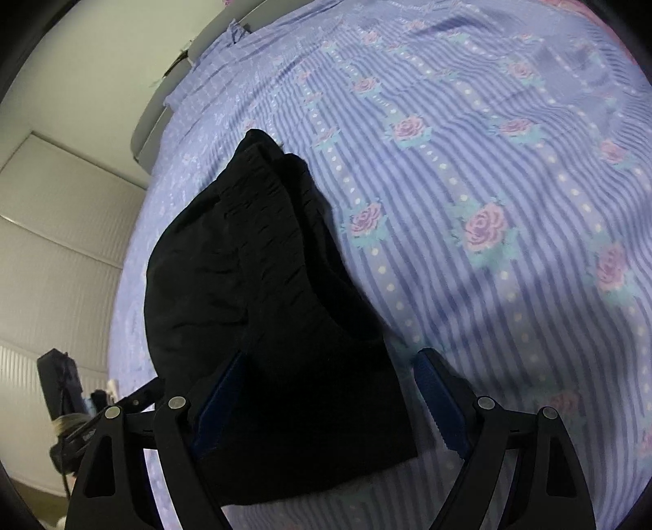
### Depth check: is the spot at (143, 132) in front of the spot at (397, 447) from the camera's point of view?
nope

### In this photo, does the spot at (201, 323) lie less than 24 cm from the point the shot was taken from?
yep

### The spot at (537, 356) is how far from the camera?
It's 6.2 cm away.

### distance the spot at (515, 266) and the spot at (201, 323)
18.5 cm or so.

